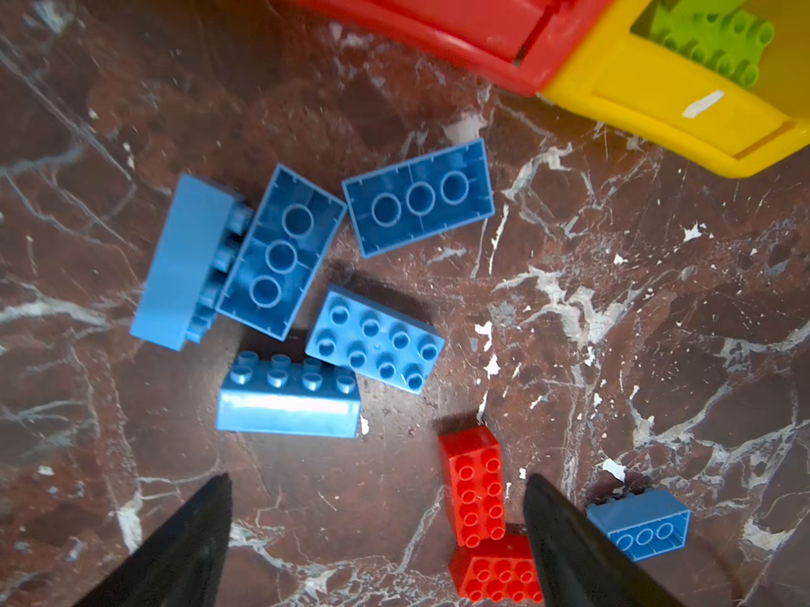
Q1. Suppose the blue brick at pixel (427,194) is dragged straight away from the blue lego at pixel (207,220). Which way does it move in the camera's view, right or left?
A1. Right.

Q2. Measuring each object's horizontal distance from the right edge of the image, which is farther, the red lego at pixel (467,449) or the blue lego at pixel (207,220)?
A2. The blue lego.

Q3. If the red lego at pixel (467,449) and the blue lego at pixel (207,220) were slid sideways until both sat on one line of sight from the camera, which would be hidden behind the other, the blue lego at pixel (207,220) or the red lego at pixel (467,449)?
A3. The red lego.

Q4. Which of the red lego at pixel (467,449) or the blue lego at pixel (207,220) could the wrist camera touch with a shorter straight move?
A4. The blue lego.

